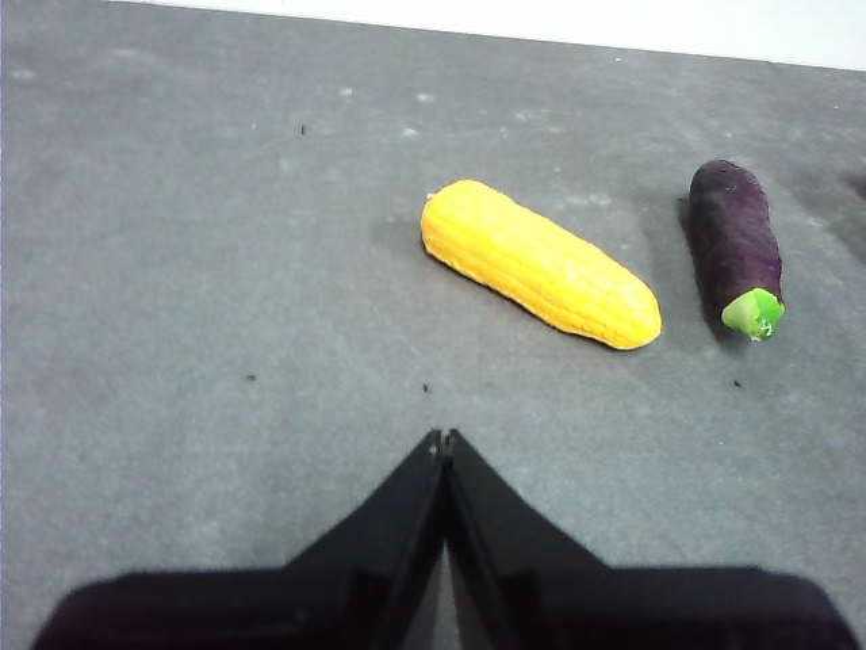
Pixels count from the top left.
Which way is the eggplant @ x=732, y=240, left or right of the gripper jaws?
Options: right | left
right

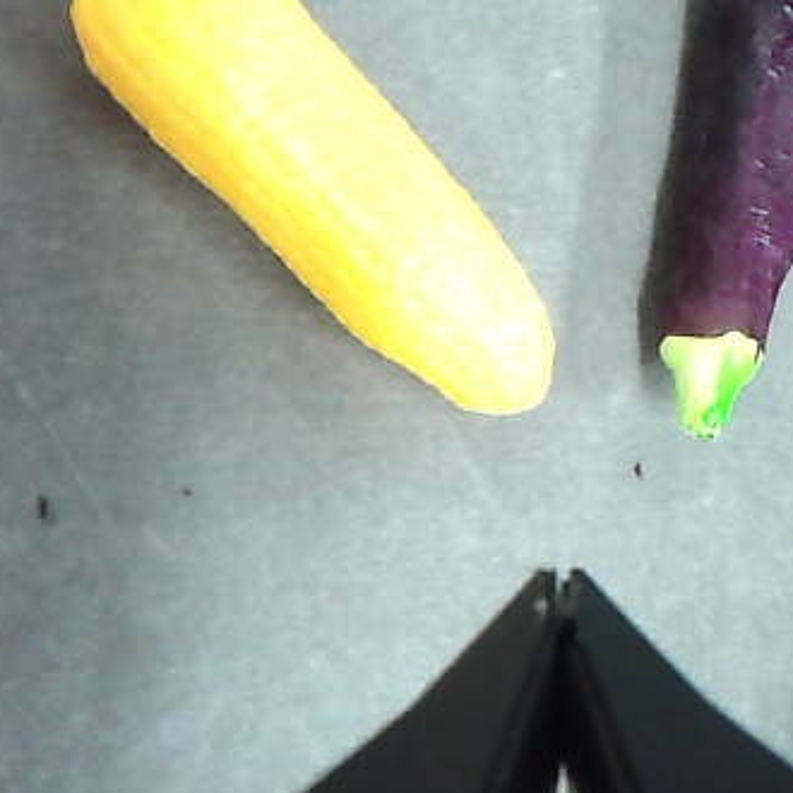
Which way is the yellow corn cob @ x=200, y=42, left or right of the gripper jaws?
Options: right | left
left

